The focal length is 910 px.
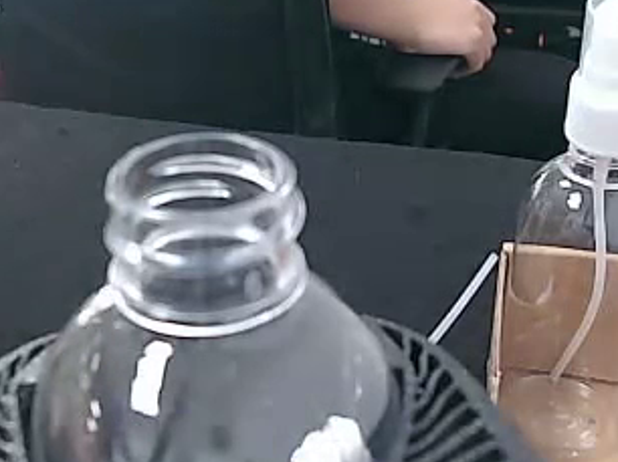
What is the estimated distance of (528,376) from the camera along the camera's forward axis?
1.067 ft

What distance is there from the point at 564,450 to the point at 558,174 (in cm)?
10.6

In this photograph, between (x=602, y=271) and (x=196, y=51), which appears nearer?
(x=602, y=271)

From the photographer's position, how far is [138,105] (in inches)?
32.85

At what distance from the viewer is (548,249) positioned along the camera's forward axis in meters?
0.289

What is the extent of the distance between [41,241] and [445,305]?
0.657 feet

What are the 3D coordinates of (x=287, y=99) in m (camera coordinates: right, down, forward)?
(-0.019, -0.120, 0.831)

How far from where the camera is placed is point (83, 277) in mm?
425

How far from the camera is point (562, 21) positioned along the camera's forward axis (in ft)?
6.502

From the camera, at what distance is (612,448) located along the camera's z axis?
0.334 m

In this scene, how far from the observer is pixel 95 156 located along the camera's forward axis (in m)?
0.528

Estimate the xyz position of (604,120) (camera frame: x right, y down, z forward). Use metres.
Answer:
(0.085, -0.032, 0.267)

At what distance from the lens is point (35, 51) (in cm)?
81.5

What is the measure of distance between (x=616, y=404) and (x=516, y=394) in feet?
0.108

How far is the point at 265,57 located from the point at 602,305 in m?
0.557
